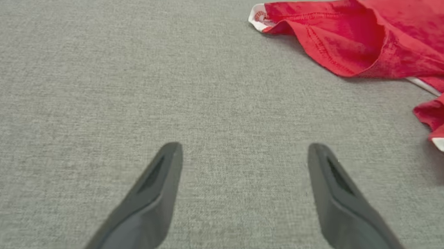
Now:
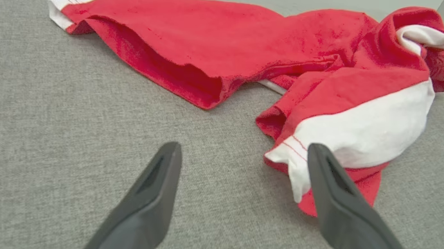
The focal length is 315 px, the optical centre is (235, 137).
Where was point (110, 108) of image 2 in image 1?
[306, 88]
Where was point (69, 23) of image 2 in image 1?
[267, 25]
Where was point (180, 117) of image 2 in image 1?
[357, 101]
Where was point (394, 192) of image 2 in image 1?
out of view
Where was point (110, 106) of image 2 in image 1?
[306, 87]
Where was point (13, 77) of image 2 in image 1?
[238, 60]
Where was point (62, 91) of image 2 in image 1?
[271, 73]
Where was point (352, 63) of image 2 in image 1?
out of view
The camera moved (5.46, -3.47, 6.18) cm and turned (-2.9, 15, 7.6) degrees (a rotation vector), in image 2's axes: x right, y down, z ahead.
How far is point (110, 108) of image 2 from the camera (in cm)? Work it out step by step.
Same point in image 1: (306, 88)
Lens distortion: small
Corrected for the turn = (306, 88) rotated by (2.9, -15, -7.6) degrees = (215, 69)
Shift in x = 215 - 110 = 105 px
Pixels from centre = 215 - 235 = -20 px
Depth = (focal length * move right - pixels from centre * move ahead) / shift = (315 * 5.46 - (-20) * 6.18) / 105 = (1719.9 - (-123.6)) / 105 = 1843.5 / 105 = 17.6 cm
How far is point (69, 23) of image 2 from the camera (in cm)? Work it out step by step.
Same point in image 1: (267, 25)
Lens distortion: small
Corrected for the turn = (267, 25) rotated by (2.9, -15, -7.6) degrees = (167, 7)
Shift in x = 167 - 69 = 98 px
Pixels from centre = 167 - 235 = -68 px
Depth = (focal length * move right - pixels from centre * move ahead) / shift = (315 * 5.46 - (-68) * 6.18) / 98 = (1719.9 - (-420.24)) / 98 = 2140.14 / 98 = 21.8 cm
